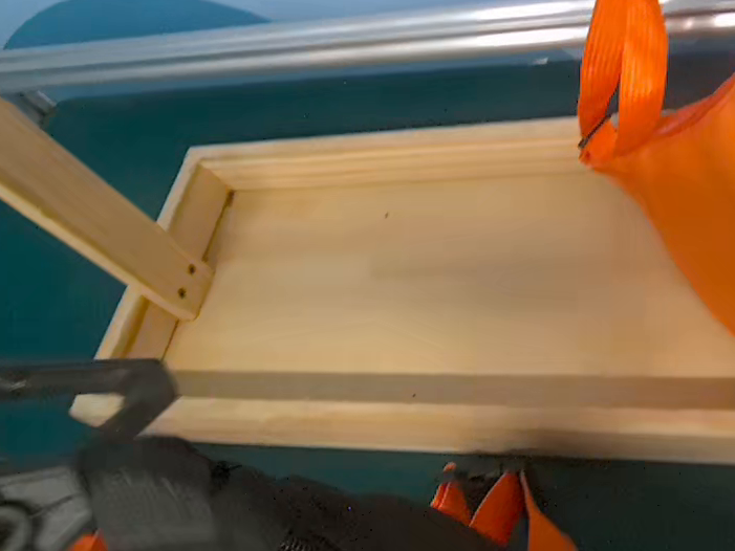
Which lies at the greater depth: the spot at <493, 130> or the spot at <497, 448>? spot at <493, 130>
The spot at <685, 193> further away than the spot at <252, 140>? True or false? false
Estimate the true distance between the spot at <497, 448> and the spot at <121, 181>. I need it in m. 0.513
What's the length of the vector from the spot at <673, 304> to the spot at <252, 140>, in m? 0.463
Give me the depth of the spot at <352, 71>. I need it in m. 0.749
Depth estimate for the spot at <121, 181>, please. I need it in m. 0.823
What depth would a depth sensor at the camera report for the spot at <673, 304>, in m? 0.470
